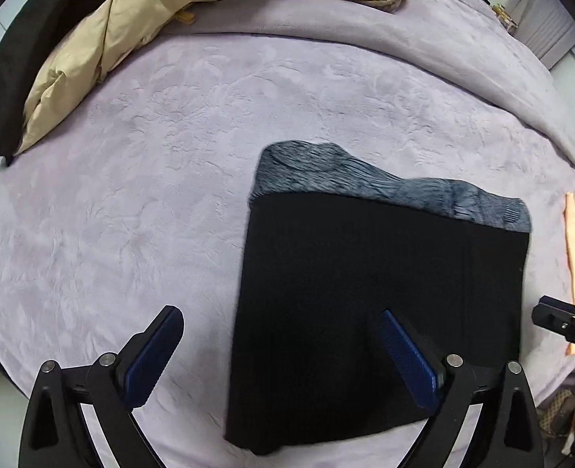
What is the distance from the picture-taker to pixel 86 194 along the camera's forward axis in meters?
0.18

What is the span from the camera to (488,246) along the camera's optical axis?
147 mm

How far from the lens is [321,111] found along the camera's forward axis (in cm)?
21.5

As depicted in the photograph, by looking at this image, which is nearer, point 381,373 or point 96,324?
point 381,373

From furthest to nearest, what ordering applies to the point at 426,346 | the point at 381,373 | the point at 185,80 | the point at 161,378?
the point at 185,80 → the point at 161,378 → the point at 381,373 → the point at 426,346

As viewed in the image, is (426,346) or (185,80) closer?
(426,346)

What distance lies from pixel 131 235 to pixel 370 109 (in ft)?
0.85

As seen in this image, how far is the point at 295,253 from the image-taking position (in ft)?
0.42

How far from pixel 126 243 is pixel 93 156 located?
0.11 metres

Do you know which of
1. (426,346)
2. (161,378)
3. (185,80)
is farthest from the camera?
(185,80)

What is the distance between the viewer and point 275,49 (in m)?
0.23

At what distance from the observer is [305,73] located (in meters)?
0.22

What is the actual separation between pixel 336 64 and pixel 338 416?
1.068 ft

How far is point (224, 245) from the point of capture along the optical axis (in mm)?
185

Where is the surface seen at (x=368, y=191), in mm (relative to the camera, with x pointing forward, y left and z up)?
(134, -47, 24)

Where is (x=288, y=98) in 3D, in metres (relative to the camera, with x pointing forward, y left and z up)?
(0.215, -0.001, 0.134)

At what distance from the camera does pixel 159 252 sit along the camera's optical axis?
0.18 metres

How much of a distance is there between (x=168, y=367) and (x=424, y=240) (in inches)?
8.49

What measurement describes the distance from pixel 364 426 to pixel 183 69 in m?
0.36

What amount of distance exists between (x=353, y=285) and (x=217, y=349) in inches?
4.59

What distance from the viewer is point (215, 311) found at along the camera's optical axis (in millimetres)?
175

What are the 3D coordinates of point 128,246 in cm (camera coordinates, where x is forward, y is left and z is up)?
(17.9, 13.8, -1.1)

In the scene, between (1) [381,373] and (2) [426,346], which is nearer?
(2) [426,346]
